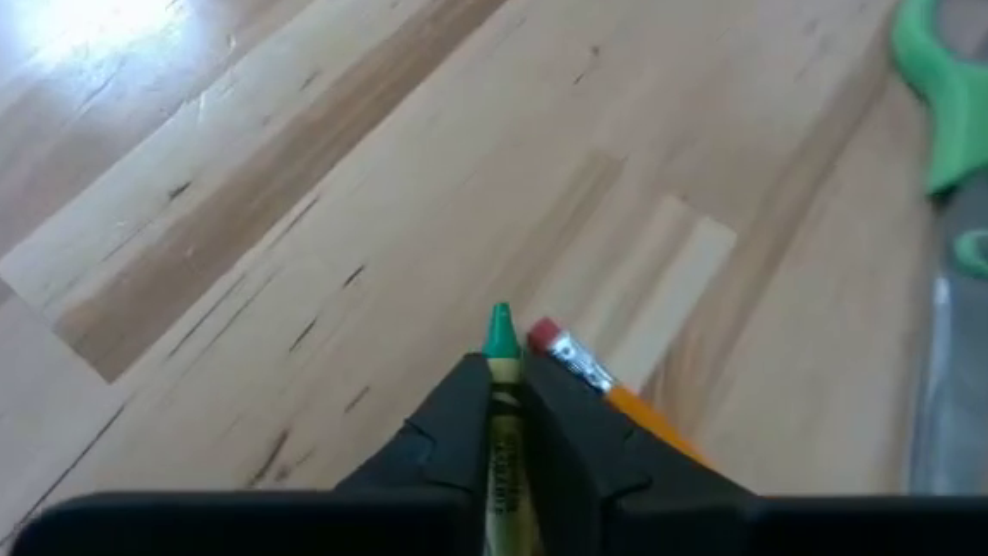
How far is the green crayon located at [503, 345] from me, looking through this camera? A rough figure will do.
=> 11 centimeters
